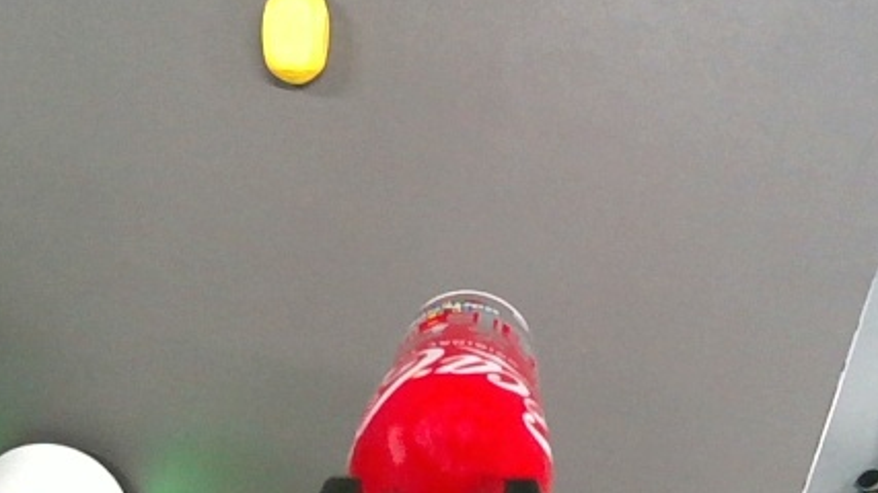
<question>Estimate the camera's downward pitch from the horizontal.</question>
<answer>about 81 degrees</answer>
